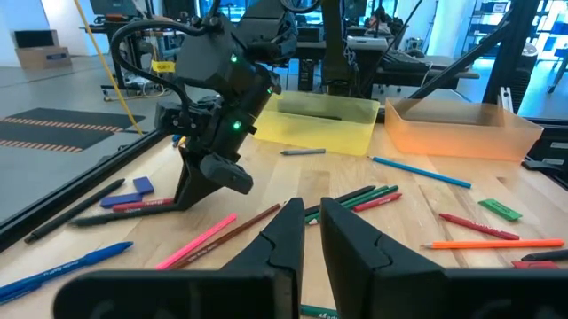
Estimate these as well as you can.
Query: What's the depth of the surface at (224, 125) in this frame? I need it in cm. Answer in a sentence.
Result: It's roughly 33.5 cm from the lens.
Query: How much farther away does the surface at (19, 27) sit than the surface at (227, 91)? I need it in cm. Tell me briefly.
Result: 440.5 cm farther.
Query: depth check: the surface at (185, 121) vs the surface at (99, 193), which is farther
Answer in a sentence.
Result: The surface at (99, 193) is the farther one.
Query: Please determine how far apart the surface at (37, 170) and the surface at (28, 102) are. I need it in cm. Tell me briefly.
Result: 233.5 cm or so.
Query: Which has more distance from the camera: the surface at (37, 170) or the surface at (28, 102)? Tell me briefly.
Result: Looks like the surface at (28, 102).
Query: Give the 3D distance separating the surface at (224, 125) and the surface at (227, 91). I need it in cm. Tell me briefly.
Result: 4.4 cm or so.
